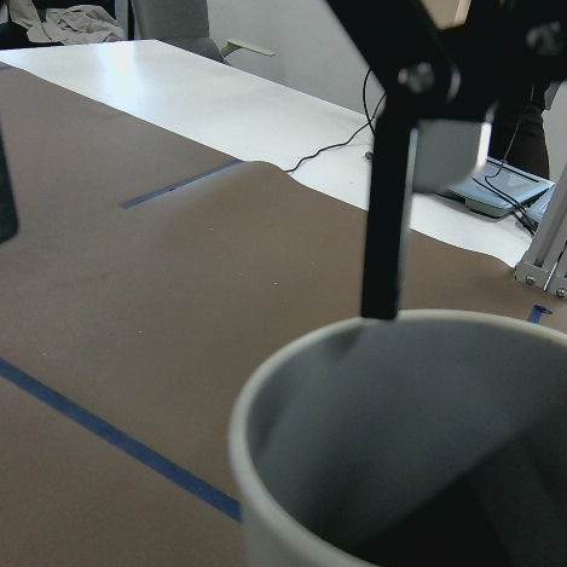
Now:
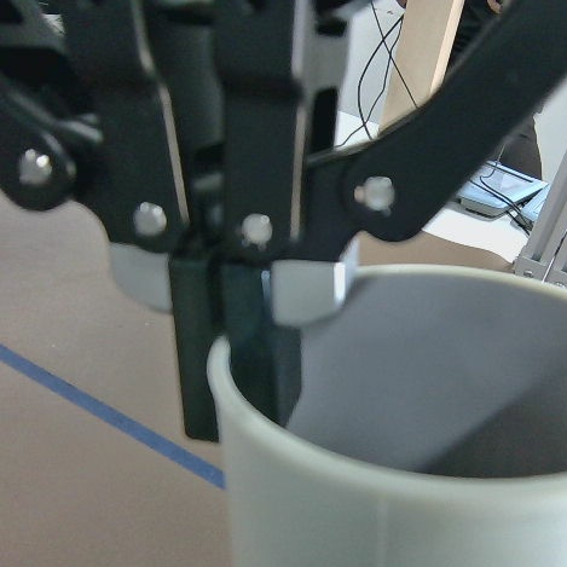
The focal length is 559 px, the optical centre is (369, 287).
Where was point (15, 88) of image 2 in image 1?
out of view
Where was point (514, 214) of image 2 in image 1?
[519, 215]
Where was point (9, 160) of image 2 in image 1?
moved
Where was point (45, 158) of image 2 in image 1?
out of view
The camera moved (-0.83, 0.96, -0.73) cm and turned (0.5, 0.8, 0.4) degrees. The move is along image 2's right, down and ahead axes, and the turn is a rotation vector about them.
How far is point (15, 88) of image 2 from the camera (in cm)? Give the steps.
Match in image 1: out of view, so can't triangulate
Depth by eye ≈ 8.7 cm
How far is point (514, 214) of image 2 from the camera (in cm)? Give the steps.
Match in image 1: (519, 215)
Lens distortion: small
Without the rotation = (519, 215) rotated by (-0.5, -0.8, -0.4) degrees = (510, 219)
Shift in y = 219 - 214 = 5 px, too small to triangulate
Depth by eye ≈ 99.7 cm
